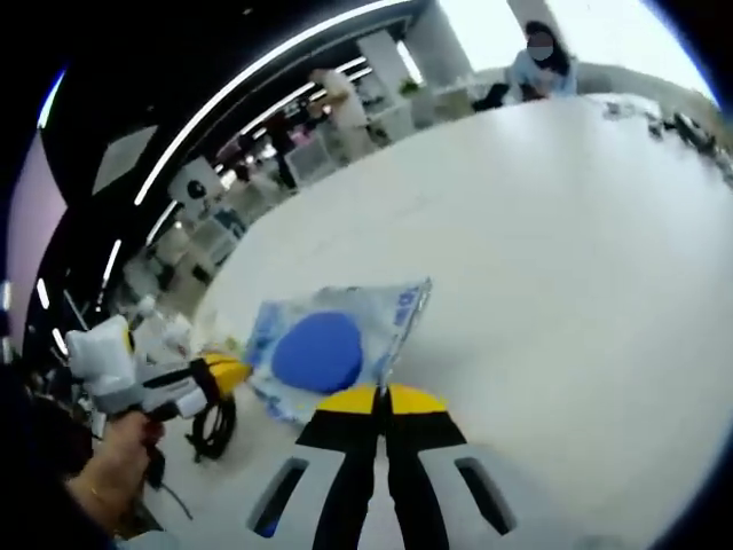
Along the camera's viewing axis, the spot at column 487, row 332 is 7.5 in out.
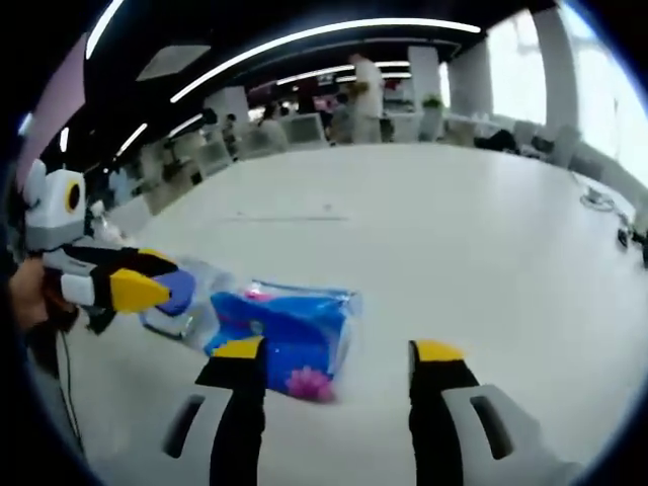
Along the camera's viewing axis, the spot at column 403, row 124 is 91.5 in out.
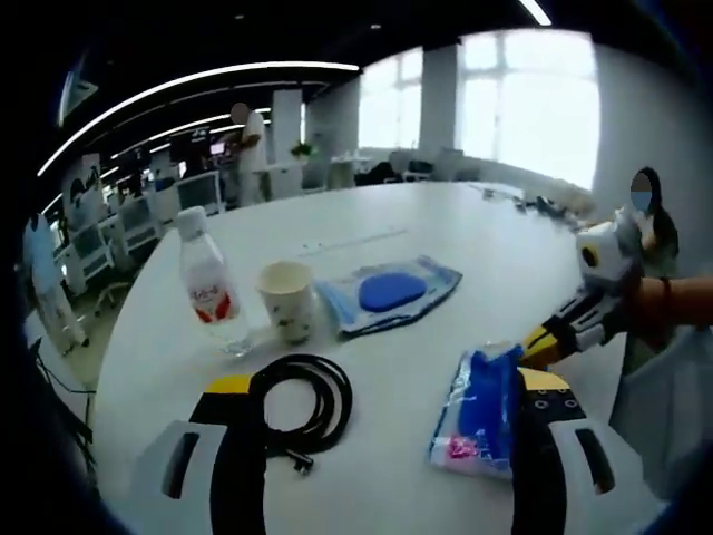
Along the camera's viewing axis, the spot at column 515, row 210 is 36.2 in out.
